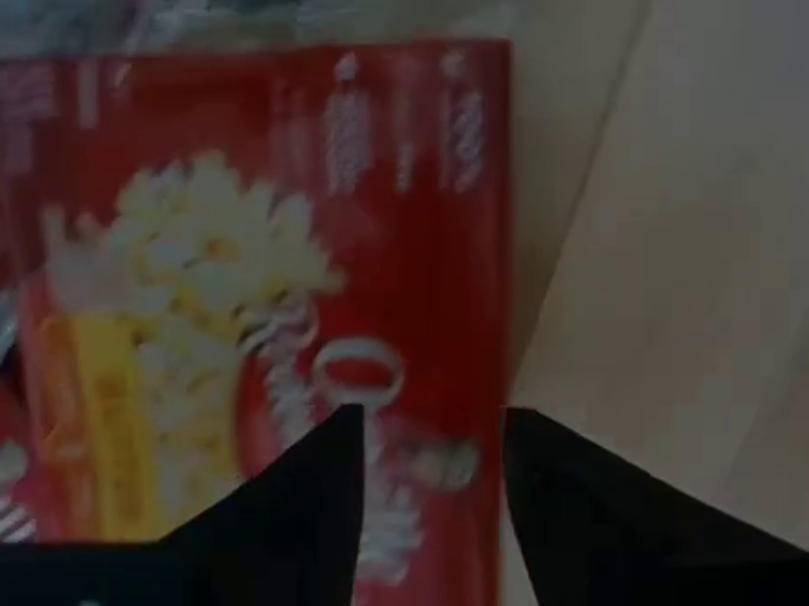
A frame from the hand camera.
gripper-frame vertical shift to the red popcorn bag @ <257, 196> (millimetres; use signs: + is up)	41
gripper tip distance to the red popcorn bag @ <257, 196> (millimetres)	58
